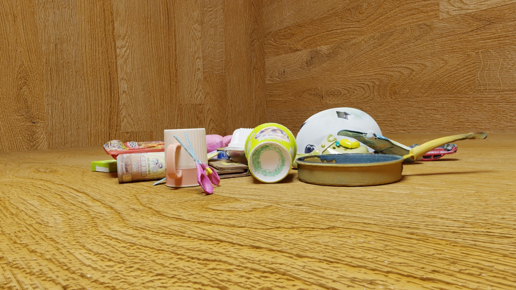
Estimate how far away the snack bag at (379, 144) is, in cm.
87.7
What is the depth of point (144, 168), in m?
0.752
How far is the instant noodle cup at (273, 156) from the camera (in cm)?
72.5
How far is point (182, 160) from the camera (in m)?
0.654
